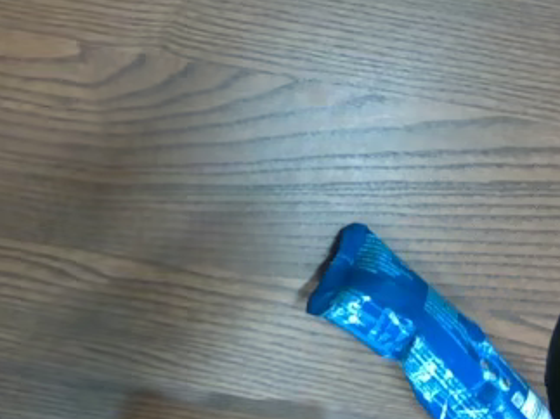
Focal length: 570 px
[request] Measure the gap from the fingertips to the blue packet at <375, 298>. Answer in cm.
[reply] 23.0
